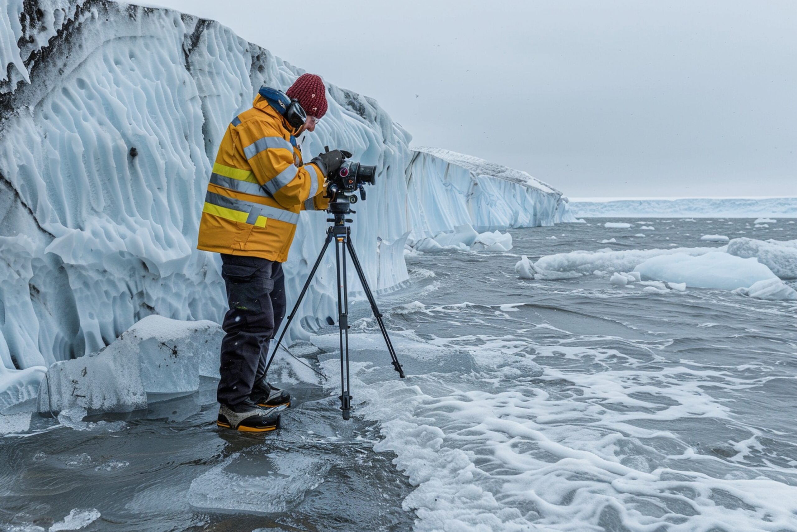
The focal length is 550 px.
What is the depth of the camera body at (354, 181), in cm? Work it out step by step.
Endpoints: (327, 180), (375, 180)
Physical size ≈ 27.8 cm
Apparent size = 375 - 327 = 48 px
Distance = focal length × physical size / apparent size = 550 × 27.8 / 48 = 318.5 cm
